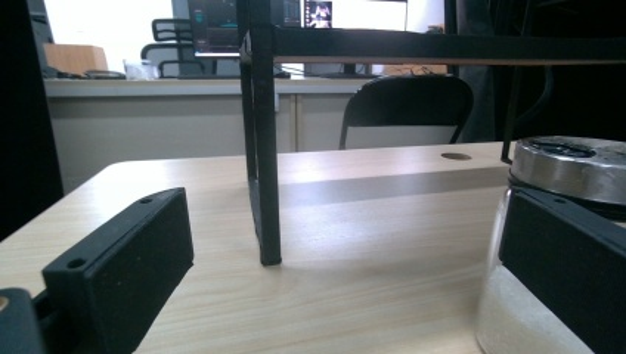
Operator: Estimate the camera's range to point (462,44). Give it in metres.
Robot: Point (462,44) sits about 0.255 m away.
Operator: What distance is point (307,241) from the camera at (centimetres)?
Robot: The depth is 28.5 cm.
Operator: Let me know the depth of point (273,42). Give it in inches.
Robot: 8.8 in from the camera.
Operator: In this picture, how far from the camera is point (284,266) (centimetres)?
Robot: It's 24.5 cm away.
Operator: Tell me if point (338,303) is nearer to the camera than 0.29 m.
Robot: yes
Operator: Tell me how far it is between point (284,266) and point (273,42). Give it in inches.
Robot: 6.5 in or so.
